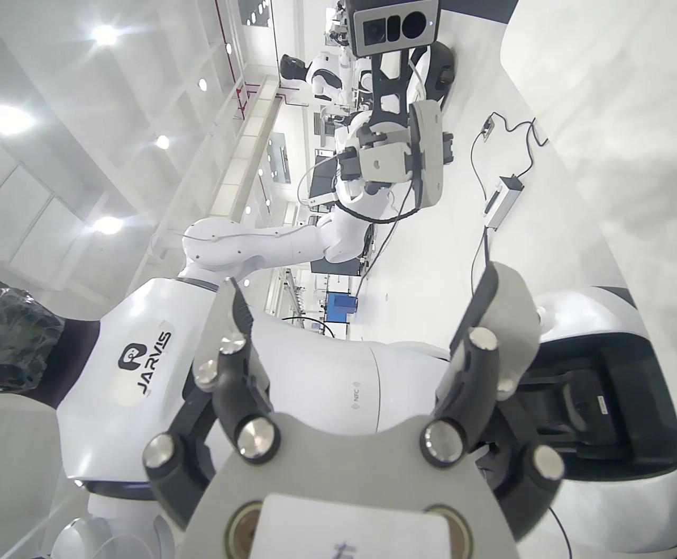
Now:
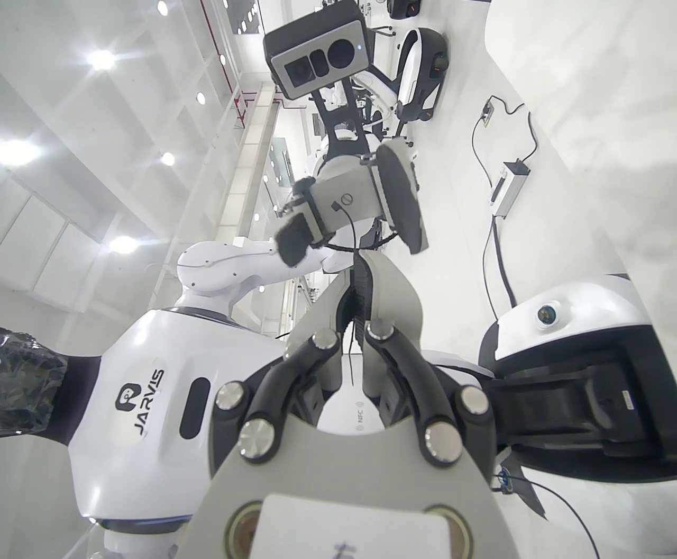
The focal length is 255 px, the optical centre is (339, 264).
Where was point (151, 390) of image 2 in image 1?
[157, 351]
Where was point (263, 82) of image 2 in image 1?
[268, 75]
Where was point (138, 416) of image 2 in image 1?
[142, 375]
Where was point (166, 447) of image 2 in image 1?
[168, 408]
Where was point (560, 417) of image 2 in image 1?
[538, 419]
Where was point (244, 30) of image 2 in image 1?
[253, 22]
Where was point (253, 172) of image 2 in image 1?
[249, 164]
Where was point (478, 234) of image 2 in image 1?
[469, 243]
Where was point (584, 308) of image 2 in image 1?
[568, 315]
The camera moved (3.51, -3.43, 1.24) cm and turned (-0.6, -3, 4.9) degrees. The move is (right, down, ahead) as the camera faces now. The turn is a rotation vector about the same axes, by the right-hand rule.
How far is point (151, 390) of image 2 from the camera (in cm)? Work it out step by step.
Match in image 1: (157, 351)
Lens distortion: too large to triangulate
Depth by eye ≈ 29.3 cm
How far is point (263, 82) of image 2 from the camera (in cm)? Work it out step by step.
Match in image 1: (268, 75)
Lens distortion: small
Without the rotation = (268, 75) rotated by (0.6, 3, -4.9) degrees = (266, 80)
Disparity in x = 266 - 263 = 3 px, too small to triangulate
Depth by eye ≈ 622.1 cm
